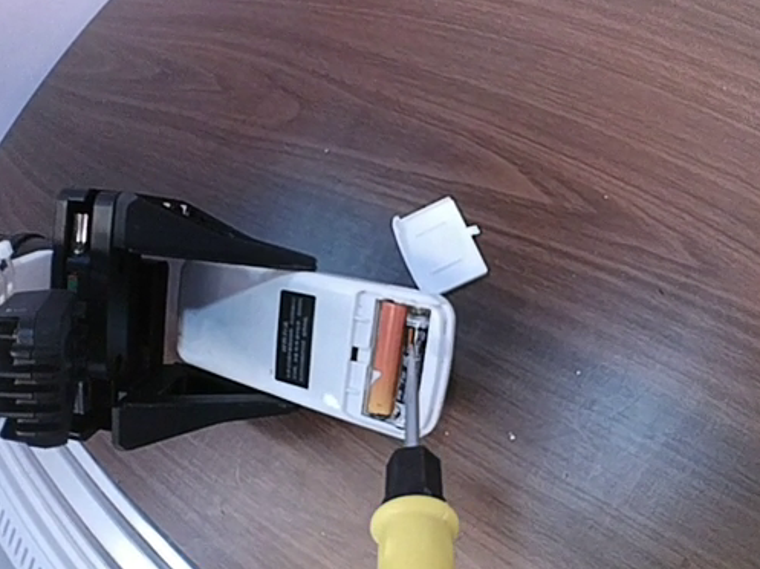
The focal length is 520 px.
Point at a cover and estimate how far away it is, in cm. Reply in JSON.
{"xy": [442, 243], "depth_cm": 26.5}
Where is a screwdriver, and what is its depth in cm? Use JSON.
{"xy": [412, 545], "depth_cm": 9.3}
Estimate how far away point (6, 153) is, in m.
0.456
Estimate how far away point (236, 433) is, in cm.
27.0
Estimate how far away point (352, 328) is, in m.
0.189
